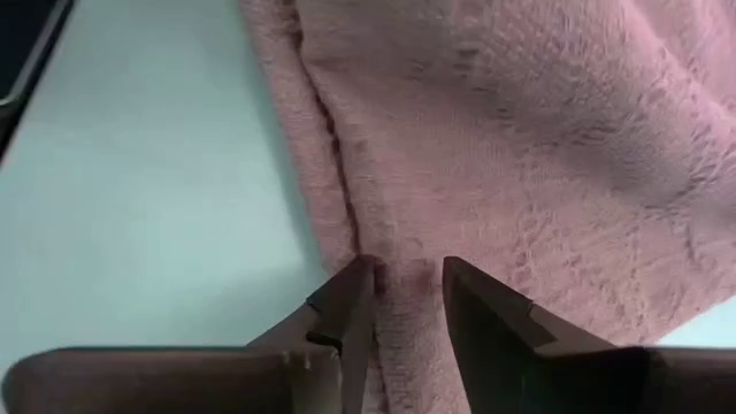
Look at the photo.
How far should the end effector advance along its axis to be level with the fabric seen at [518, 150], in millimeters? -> Only counting the approach direction, the fabric seen at [518, 150] is forward of the fingertip plane by 33 millimeters.
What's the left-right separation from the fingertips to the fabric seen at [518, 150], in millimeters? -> Relative to the jaws, the side-to-side position of the fabric seen at [518, 150] is 42 millimeters to the right.
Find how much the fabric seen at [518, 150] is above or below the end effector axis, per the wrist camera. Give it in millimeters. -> In the tool frame, the up-or-down offset from the tool line to the fabric seen at [518, 150] is 29 millimeters up.
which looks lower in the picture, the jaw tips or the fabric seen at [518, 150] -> The jaw tips are lower in the picture.
